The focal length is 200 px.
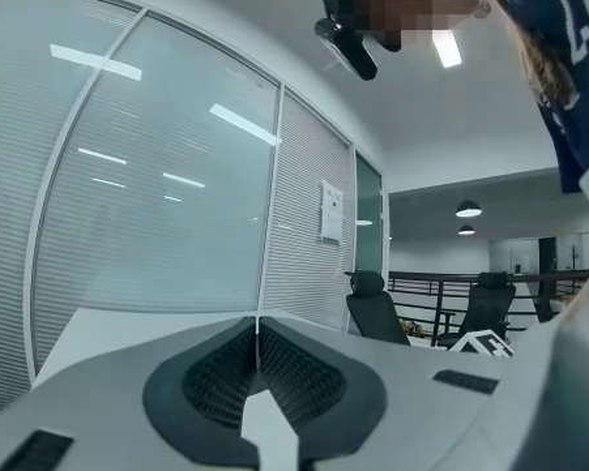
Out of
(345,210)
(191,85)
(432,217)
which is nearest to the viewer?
(191,85)

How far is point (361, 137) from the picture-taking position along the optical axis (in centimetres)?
236.7

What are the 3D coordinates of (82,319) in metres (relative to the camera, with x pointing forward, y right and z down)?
(0.394, -0.668, 0.293)

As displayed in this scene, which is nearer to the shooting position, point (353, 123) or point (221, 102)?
point (221, 102)

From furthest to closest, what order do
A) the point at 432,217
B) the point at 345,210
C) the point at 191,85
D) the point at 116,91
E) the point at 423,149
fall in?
the point at 432,217 → the point at 423,149 → the point at 345,210 → the point at 191,85 → the point at 116,91

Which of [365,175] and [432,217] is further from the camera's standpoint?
[432,217]

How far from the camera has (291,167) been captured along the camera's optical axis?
135.7cm

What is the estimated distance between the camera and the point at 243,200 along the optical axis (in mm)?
1054

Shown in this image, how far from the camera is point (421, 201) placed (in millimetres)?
3862

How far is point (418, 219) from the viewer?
3.889 m

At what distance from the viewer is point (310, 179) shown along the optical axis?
59.22 inches

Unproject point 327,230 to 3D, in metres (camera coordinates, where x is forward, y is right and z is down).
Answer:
(1.622, 0.267, -0.042)

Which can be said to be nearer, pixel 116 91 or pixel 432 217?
pixel 116 91

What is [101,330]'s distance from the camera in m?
0.388

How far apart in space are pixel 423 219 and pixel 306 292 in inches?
141.37

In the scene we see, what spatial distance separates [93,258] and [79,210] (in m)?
0.201

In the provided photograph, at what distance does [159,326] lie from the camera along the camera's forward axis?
566mm

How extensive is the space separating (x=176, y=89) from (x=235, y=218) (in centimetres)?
77.3

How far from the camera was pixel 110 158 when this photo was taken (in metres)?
0.558

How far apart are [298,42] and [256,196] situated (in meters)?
1.894

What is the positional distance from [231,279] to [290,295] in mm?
471

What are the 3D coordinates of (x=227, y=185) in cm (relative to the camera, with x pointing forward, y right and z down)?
(98.2, -34.9, -26.5)

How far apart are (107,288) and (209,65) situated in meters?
1.329
